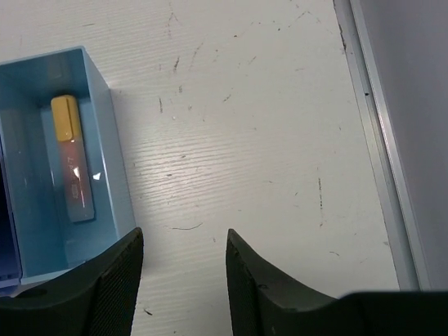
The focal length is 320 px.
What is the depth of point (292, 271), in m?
0.294
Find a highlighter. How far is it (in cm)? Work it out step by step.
Position in the image: (64, 110)
Edge pixels: (63, 96), (82, 220)
Apparent span = sqrt((82 - 63)^2 + (220 - 96)^2) = 125 px
Real span ≈ 11.4 cm
Depth = focal length * real span / apparent span = 320 * 11.4 / 125 = 29.2 cm
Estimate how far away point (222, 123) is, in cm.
30.6
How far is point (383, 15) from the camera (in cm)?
31.5
